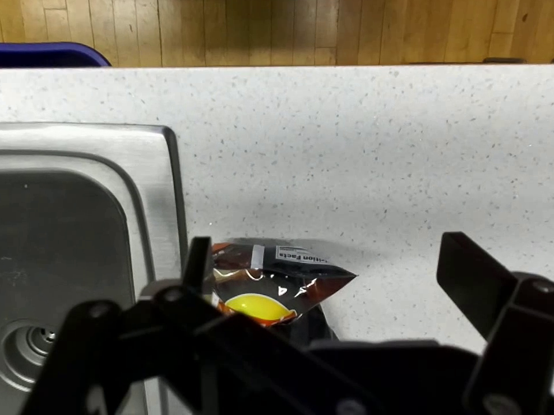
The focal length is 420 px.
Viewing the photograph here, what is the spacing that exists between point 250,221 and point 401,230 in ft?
0.421

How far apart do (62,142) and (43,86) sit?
0.042 meters

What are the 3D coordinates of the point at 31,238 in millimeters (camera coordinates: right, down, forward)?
(-288, 37, 476)

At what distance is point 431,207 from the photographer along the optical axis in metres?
0.362

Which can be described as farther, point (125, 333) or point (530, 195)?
point (530, 195)

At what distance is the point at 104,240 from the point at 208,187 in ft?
0.687

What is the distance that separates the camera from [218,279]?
0.302 meters

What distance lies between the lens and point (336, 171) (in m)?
0.345

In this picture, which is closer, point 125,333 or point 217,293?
point 125,333

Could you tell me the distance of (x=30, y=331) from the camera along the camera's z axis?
555mm

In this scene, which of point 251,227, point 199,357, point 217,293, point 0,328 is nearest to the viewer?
point 199,357

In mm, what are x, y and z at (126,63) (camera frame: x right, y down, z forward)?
(-402, -385, 1100)

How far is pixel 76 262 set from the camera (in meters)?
0.490

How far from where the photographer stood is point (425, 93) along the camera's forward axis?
0.328 metres

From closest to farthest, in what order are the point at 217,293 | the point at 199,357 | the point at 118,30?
the point at 199,357 < the point at 217,293 < the point at 118,30

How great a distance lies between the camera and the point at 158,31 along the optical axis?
108.1cm

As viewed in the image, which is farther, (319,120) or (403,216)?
(403,216)

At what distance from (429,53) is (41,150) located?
1.080m

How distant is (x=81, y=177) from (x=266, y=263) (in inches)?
6.53

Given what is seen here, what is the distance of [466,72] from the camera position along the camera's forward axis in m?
0.325

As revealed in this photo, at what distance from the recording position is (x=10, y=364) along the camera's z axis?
0.541m

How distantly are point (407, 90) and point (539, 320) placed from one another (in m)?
0.258

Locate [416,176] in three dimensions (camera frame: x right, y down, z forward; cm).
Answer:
(11.2, -2.5, 35.1)
